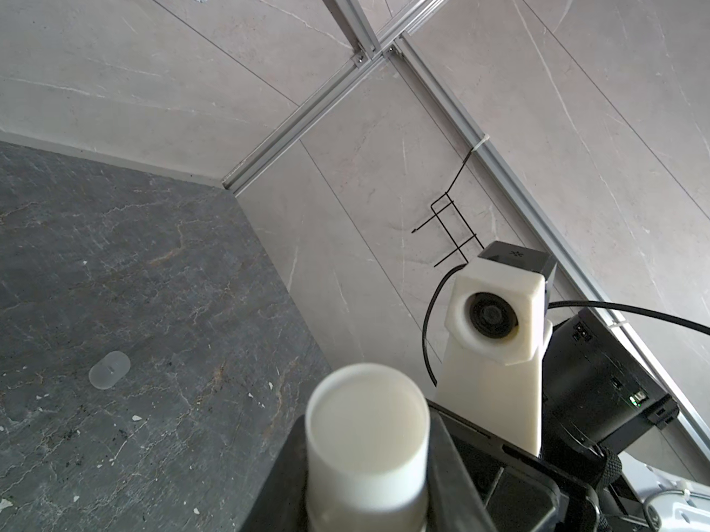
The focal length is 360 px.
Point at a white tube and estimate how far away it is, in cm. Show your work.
Position in the image: (367, 421)
Opposite edges: (309, 468), (425, 468)
Apparent size = 425 − 309 = 116 px
Physical size ≈ 2.1 cm
Depth = focal length × physical size ÷ apparent size = 360 × 2.1 ÷ 116 = 6.5 cm
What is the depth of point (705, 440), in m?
0.56
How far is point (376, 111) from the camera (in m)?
0.77
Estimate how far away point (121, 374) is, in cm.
36.2
